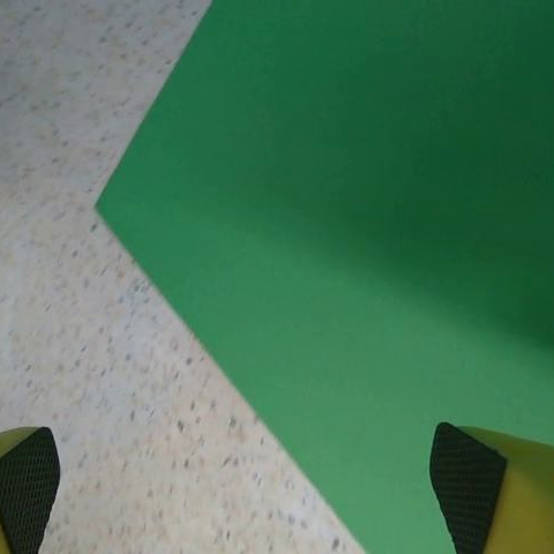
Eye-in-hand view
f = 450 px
For a straight-on approach to the green paper at pixel (356, 187), what lateral and vertical repositioning does the gripper need first (mm)? Positive means right and down.
Answer:
[35, -36]
How far in front of the end effector tip, along its axis, is the green paper at pixel (356, 187) (mm)?
Answer:
72
